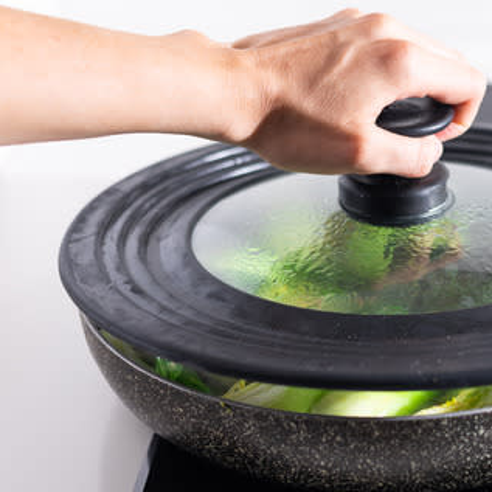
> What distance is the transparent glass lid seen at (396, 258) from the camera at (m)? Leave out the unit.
0.644
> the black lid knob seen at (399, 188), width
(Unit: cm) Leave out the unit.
5.3
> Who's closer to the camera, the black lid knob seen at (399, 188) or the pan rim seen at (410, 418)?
pan rim
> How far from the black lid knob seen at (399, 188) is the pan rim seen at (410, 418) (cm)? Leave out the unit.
14.8
